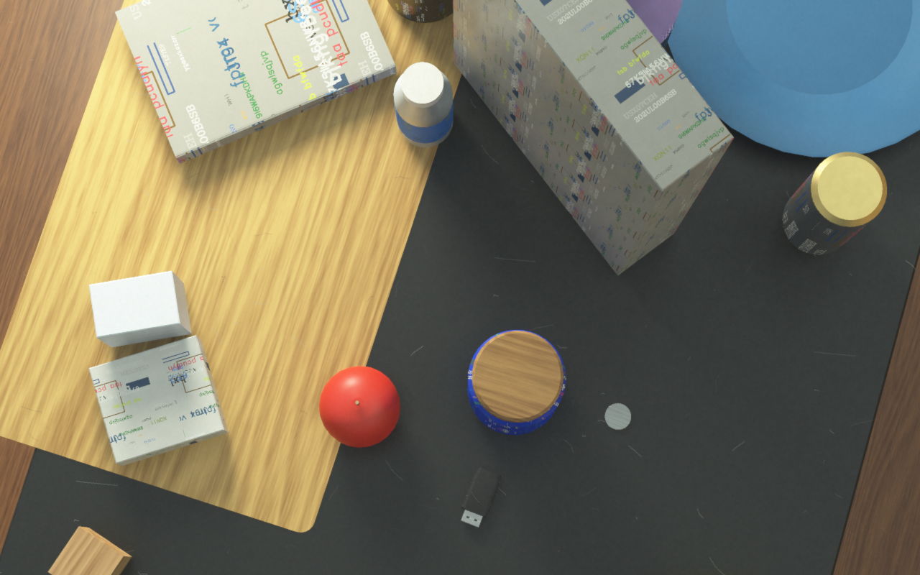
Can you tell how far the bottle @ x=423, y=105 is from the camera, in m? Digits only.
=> 1.43
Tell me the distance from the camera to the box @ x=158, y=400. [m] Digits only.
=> 1.49
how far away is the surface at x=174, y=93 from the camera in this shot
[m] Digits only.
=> 1.53
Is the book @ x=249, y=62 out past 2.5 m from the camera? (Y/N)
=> N
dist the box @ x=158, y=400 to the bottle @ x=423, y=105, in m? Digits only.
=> 0.29
